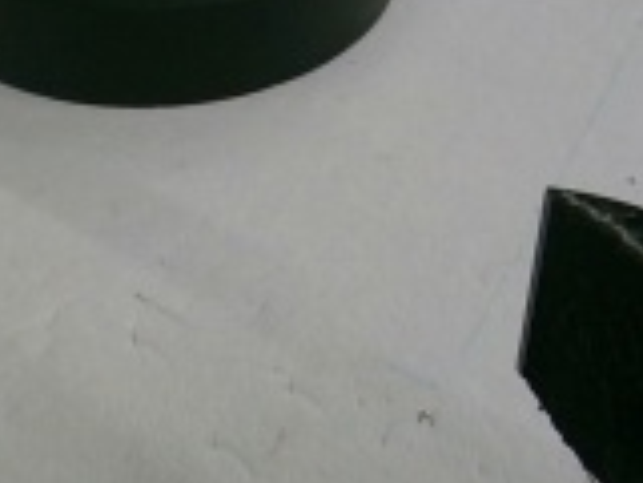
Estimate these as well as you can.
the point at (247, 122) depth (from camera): 227 mm
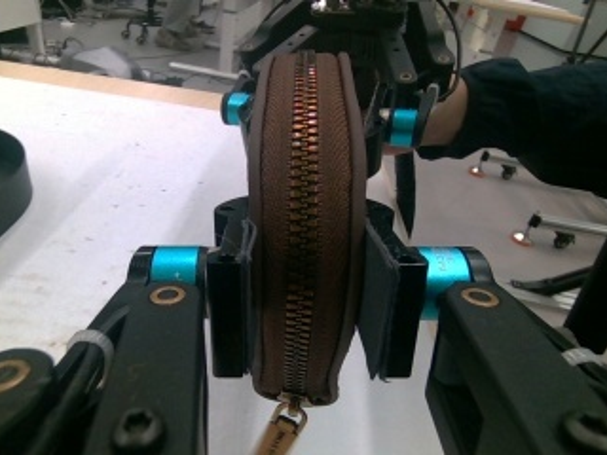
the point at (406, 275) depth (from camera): 76 mm
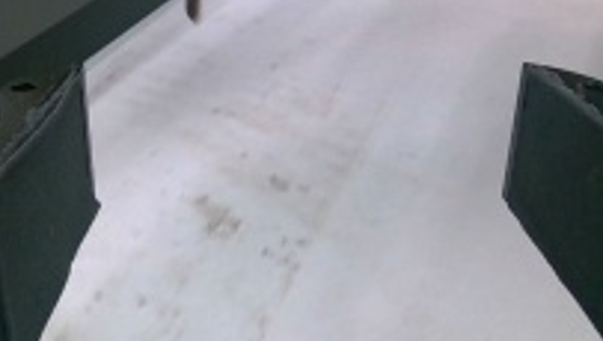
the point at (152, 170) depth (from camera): 253 mm
